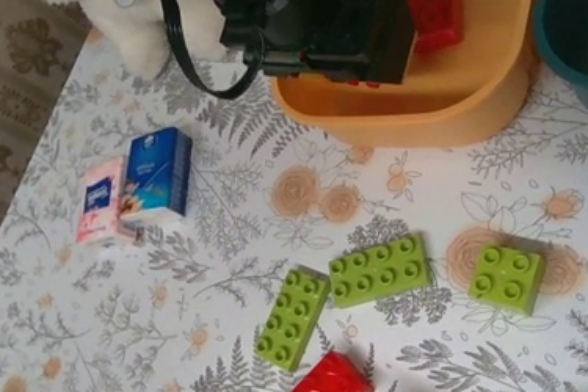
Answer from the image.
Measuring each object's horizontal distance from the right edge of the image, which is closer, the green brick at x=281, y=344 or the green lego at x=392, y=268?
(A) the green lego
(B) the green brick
(A)
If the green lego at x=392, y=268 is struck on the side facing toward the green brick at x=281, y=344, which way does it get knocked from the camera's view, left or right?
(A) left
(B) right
(B)
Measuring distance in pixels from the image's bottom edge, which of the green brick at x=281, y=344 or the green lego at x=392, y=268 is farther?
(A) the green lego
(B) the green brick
(A)
